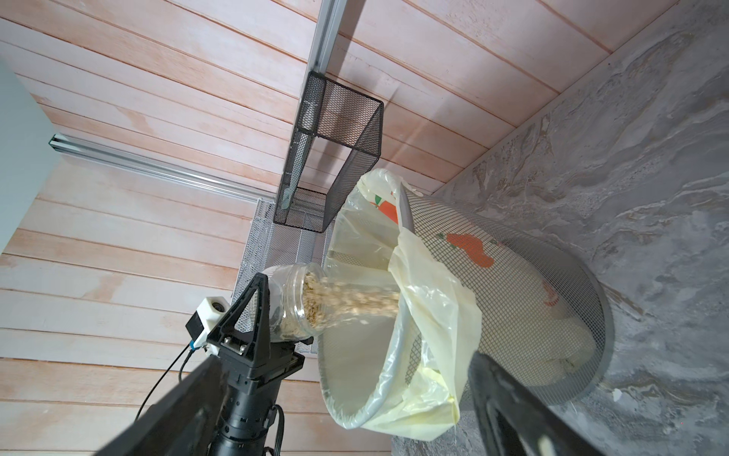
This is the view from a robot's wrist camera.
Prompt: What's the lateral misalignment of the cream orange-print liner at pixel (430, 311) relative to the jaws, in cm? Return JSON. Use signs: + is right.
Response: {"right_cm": 5.2}

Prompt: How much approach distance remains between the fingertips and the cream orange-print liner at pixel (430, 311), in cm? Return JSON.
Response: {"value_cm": 6.5}

